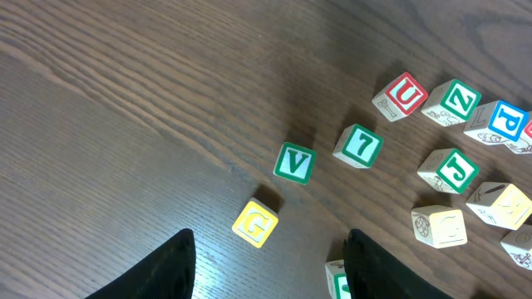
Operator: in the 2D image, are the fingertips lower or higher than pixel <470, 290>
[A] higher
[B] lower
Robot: A
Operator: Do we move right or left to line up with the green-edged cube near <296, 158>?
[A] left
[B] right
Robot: B
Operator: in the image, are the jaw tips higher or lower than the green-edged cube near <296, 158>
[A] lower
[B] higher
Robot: A
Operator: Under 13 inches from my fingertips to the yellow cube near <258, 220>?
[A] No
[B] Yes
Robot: B
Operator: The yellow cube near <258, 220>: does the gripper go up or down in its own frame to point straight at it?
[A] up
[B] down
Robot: B
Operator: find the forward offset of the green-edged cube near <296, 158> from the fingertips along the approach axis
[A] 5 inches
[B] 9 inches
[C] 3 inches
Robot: A
